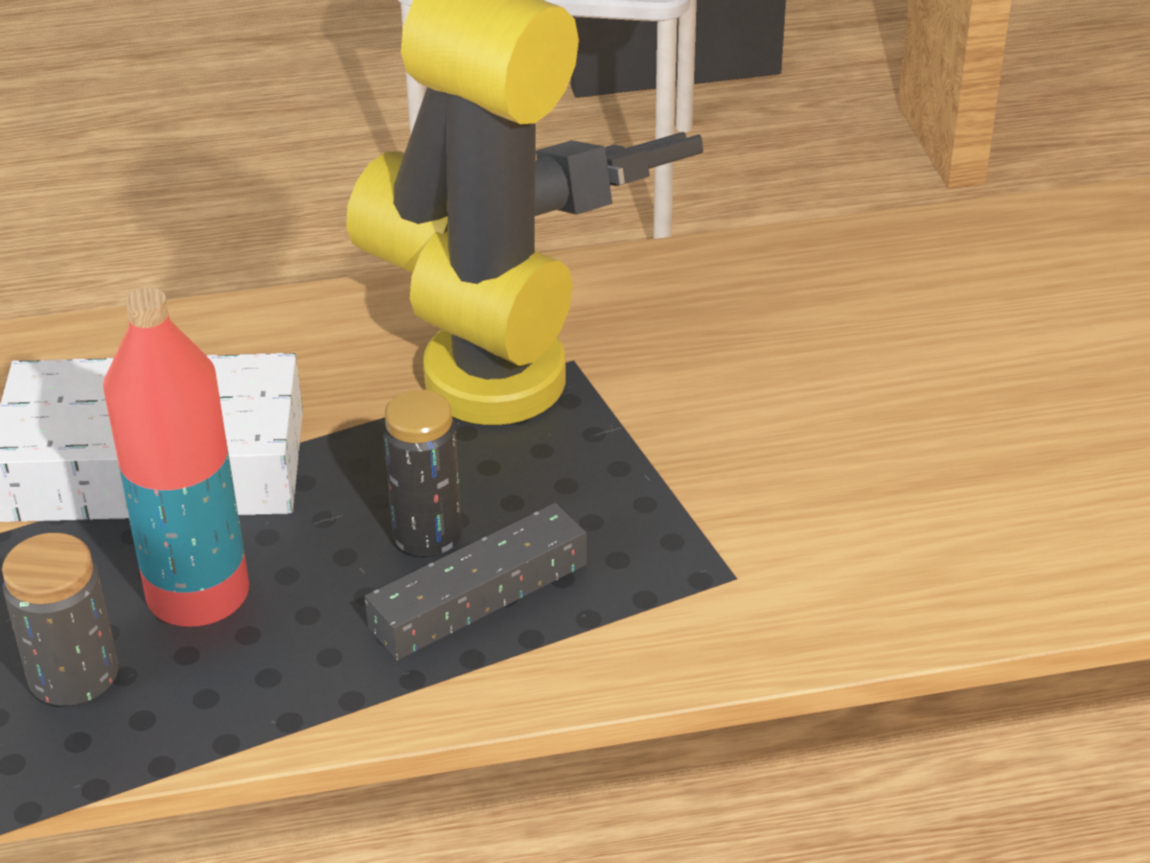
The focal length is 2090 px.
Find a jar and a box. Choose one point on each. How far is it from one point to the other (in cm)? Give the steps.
Jar: pixel (423, 473), depth ≈ 175.0 cm
Box: pixel (475, 580), depth ≈ 174.2 cm
Gap in the image plane ≈ 10.0 cm
Depth gap = 175.0 − 174.2 = 0.8 cm
Total distance = √(gap in the image plane² + depth gap²) = √(10.0² + 0.8²) = 10.0 cm
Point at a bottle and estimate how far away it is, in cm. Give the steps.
Pixel: (175, 468)
Edges: (118, 467), (227, 445)
Size in the image = √((227 − 118)² + (467 − 445)²) = 111 px
Actual size ≈ 8.7 cm
Distance = focal length × actual size / size in the image = 2090 × 8.7 / 111 = 163.8 cm
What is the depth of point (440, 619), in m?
1.732
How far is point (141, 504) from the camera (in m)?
1.677
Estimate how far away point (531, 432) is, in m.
1.944
